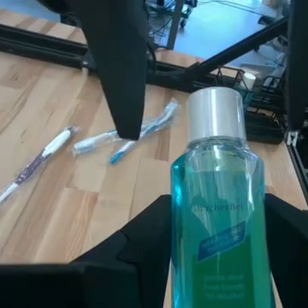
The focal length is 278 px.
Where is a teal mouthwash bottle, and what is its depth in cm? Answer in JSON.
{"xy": [217, 205], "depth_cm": 9.0}
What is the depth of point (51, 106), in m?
0.461
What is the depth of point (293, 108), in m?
0.093
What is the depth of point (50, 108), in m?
0.457
